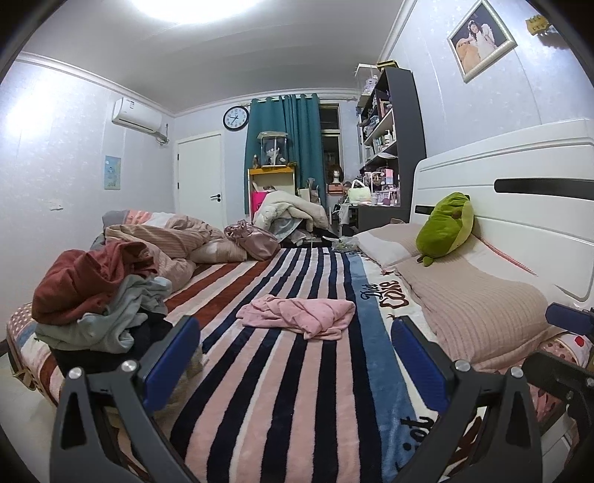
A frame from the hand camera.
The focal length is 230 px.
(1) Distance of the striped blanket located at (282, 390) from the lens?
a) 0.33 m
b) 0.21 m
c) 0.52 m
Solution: a
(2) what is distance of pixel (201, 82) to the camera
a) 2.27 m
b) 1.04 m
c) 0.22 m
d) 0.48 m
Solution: a
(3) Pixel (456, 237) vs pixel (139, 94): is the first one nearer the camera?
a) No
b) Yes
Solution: b
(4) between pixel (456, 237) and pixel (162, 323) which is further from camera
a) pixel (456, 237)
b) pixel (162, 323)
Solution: a
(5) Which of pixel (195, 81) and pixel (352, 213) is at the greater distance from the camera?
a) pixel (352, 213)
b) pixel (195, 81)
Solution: b
